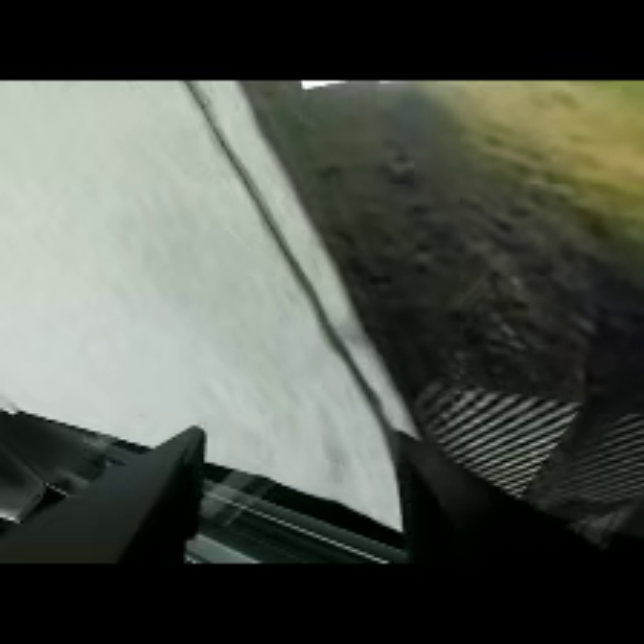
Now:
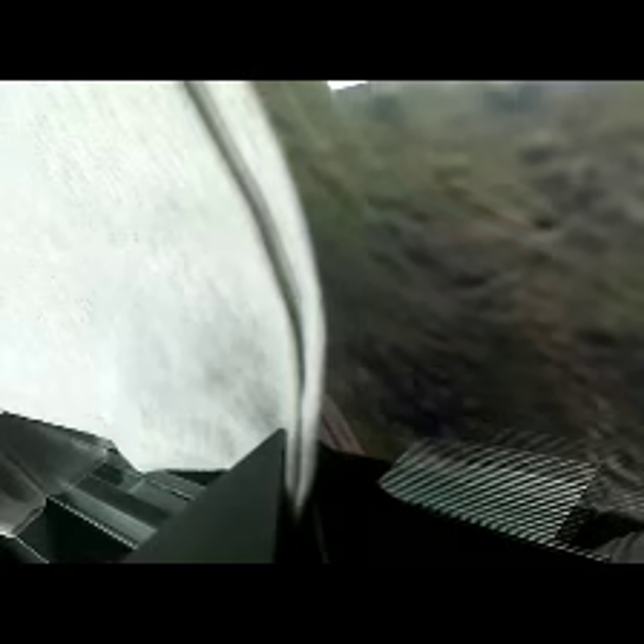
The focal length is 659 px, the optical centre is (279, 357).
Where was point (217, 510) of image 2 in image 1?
on the gripper
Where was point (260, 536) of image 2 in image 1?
on the gripper
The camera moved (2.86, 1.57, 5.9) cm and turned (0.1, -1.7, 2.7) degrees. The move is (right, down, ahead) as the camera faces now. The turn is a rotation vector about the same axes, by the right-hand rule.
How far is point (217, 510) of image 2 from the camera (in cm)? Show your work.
Same point in image 1: it moves with the camera, so can't triangulate
Estimated depth ~ 11.6 cm
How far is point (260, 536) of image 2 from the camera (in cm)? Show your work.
Same point in image 1: it moves with the camera, so can't triangulate
Estimated depth ~ 11.2 cm
